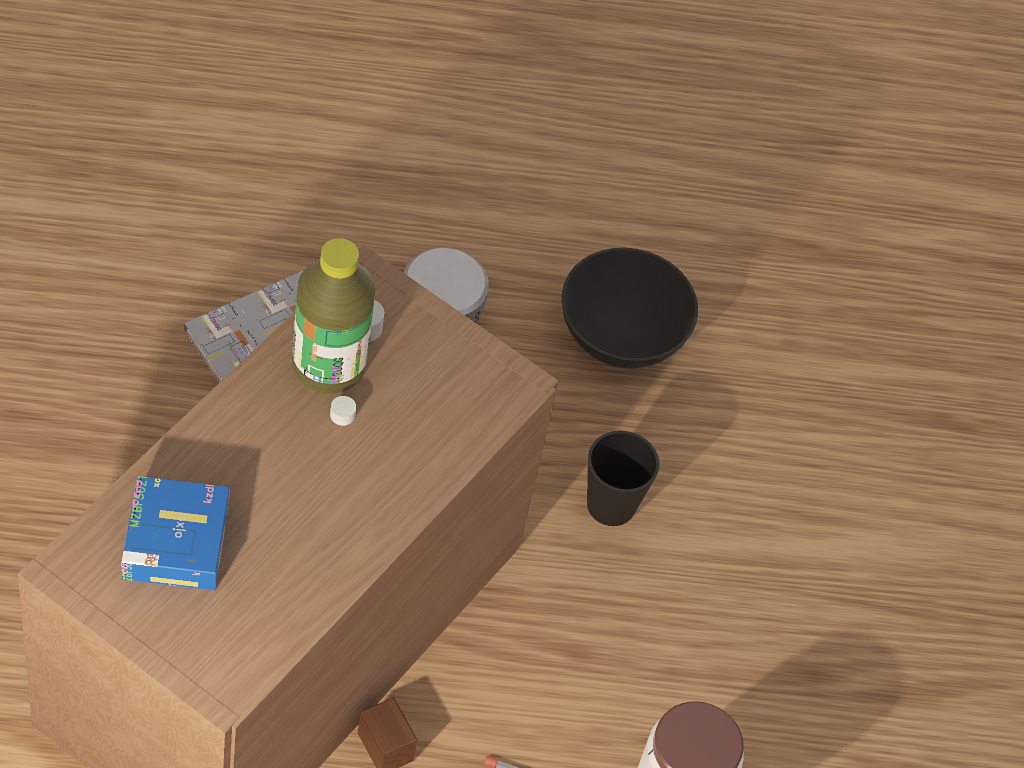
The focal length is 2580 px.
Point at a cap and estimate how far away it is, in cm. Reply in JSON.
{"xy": [343, 410], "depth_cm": 214.0}
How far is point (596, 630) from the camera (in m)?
2.377
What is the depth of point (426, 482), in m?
2.126
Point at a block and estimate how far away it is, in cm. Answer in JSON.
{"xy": [387, 735], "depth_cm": 224.4}
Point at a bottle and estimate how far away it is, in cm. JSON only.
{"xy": [333, 319], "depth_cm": 207.4}
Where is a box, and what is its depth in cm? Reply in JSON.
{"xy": [175, 533], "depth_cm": 204.0}
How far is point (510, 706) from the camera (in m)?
2.324
